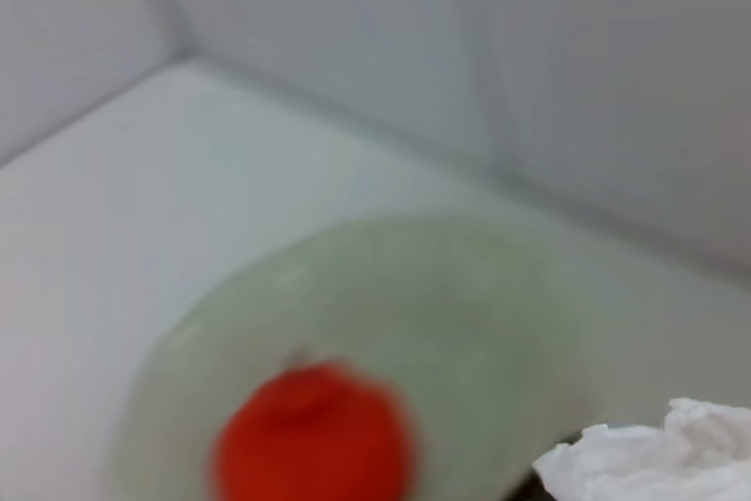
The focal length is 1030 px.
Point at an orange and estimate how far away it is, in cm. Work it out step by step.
Location: (310, 457)
Edges: (217, 445), (409, 471)
Size in the image = √((409 - 217)² + (471 - 445)²) = 194 px
Real size ≈ 8.5 cm
Depth = focal length · real size / size in the image = 1030 · 8.5 / 194 = 45.1 cm
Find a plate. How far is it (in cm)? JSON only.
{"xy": [465, 300], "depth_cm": 54.6}
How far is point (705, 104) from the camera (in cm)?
50.4
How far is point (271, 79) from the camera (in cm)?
82.5
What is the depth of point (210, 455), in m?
0.479
